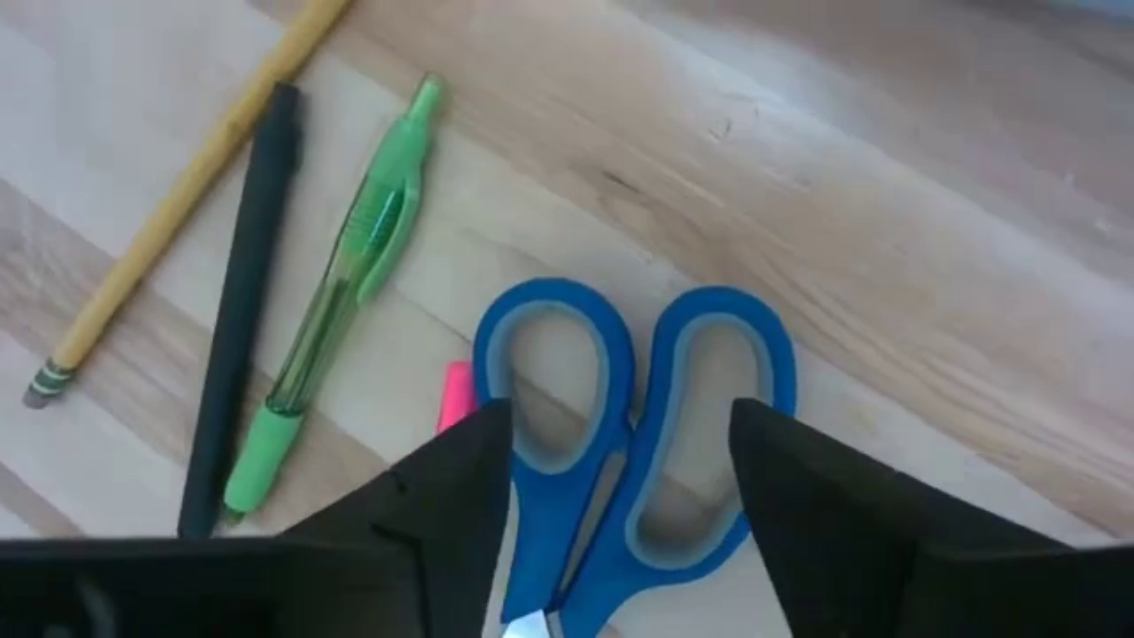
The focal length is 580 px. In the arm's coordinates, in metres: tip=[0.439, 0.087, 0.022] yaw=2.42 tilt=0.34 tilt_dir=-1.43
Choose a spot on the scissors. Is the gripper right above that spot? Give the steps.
Scissors: at (621, 408)
Spot straight below the gripper: (643, 386)
Error right in the picture ≈ -0.005 m
Error up in the picture ≈ -0.005 m
Picture right, in the arm's axes = (cos(yaw), sin(yaw)) = (cos(2.42), sin(2.42)) = (-0.751, 0.661)
Picture up, in the arm's axes = (-sin(yaw), cos(yaw)) = (-0.661, -0.751)
Move = error right × picture right + error up × picture up = -0.005 × (-0.751, 0.661) + (-0.005) × (-0.661, -0.751) = (0.007, 0.000) m
New position = tip + move = (0.439, 0.087) + (0.007, 0.000) = (0.446, 0.087) m
Length of the move = √(0.007² + 0.000²) = 0.007 m
Lined up (within 0.02 m)? 0.007 < 0.02, so yes
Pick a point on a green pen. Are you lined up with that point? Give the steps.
Green pen: at (346, 286)
Spot straight below the gripper: (643, 386)
Error right in the picture ≈ -0.079 m
Error up in the picture ≈ 0.022 m
Picture right, in the arm's axes = (cos(yaw), sin(yaw)) = (cos(2.42), sin(2.42)) = (-0.751, 0.661)
Picture up, in the arm's axes = (-sin(yaw), cos(yaw)) = (-0.661, -0.751)
Move = error right × picture right + error up × picture up = -0.079 × (-0.751, 0.661) + 0.022 × (-0.661, -0.751) = (0.045, -0.069) m
New position = tip + move = (0.439, 0.087) + (0.045, -0.069) = (0.484, 0.018) m
Length of the move = √(0.045² + (-0.069)²) = 0.082 m
Lined up (within 0.02 m)? 0.082 ≥ 0.02, so no
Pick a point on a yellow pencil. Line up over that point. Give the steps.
Yellow pencil: at (179, 197)
Spot straight below the gripper: (643, 386)
Error right in the picture ≈ -0.135 m
Error up in the picture ≈ 0.046 m
Picture right, in the arm's axes = (cos(yaw), sin(yaw)) = (cos(2.42), sin(2.42)) = (-0.751, 0.661)
Picture up, in the arm's axes = (-sin(yaw), cos(yaw)) = (-0.661, -0.751)
Move = error right × picture right + error up × picture up = -0.135 × (-0.751, 0.661) + 0.046 × (-0.661, -0.751) = (0.071, -0.124) m
New position = tip + move = (0.439, 0.087) + (0.071, -0.124) = (0.510, -0.037) m
Length of the move = √(0.071² + (-0.124)²) = 0.143 m
Already lined up (within 0.02 m)? 0.143 ≥ 0.02, so no
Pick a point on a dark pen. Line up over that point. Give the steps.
Dark pen: at (240, 337)
Spot straight below the gripper: (643, 386)
Error right in the picture ≈ -0.114 m
Error up in the picture ≈ 0.007 m
Picture right, in the arm's axes = (cos(yaw), sin(yaw)) = (cos(2.42), sin(2.42)) = (-0.751, 0.661)
Picture up, in the arm's axes = (-sin(yaw), cos(yaw)) = (-0.661, -0.751)
Move = error right × picture right + error up × picture up = -0.114 × (-0.751, 0.661) + 0.007 × (-0.661, -0.751) = (0.081, -0.081) m
New position = tip + move = (0.439, 0.087) + (0.081, -0.081) = (0.520, 0.006) m
Length of the move = √(0.081² + (-0.081)²) = 0.115 m
Already lined up (within 0.02 m)? 0.115 ≥ 0.02, so no
